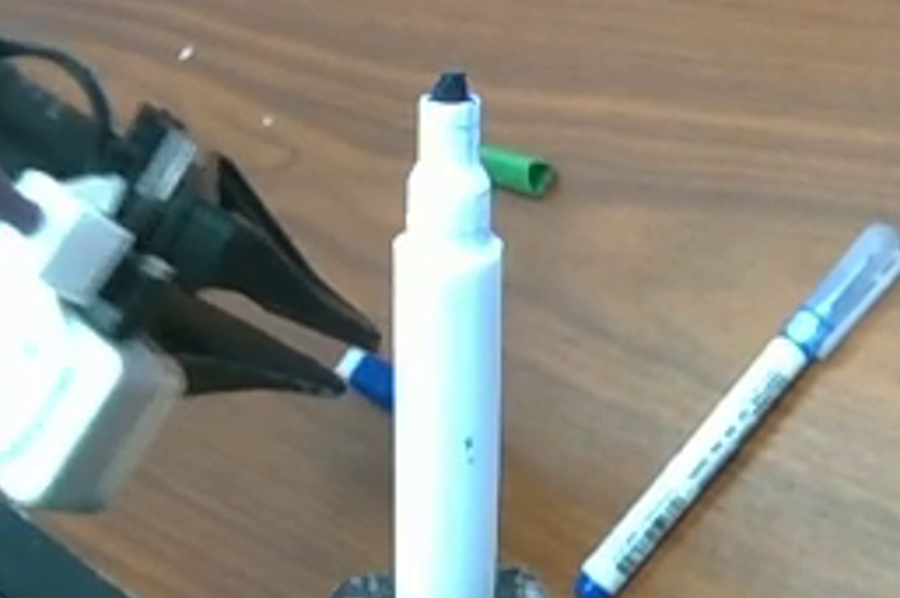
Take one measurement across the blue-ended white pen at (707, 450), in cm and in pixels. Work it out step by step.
Real size ≈ 13.4 cm
Endpoints: (579, 595), (897, 236)
Size in pixels = sqrt((897 - 579)^2 + (595 - 236)^2) = 480 px
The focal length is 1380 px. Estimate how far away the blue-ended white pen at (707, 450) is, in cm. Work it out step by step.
Distance = focal length * real size / size in pixels = 1380 * 13.4 / 480 = 38.5 cm
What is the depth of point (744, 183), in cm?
43.1
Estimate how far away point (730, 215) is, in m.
0.43
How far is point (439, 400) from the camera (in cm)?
11.9
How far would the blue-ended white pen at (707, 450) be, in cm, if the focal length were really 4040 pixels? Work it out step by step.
Distance = focal length * real size / size in pixels = 4040 * 13.4 / 480 = 112.8 cm
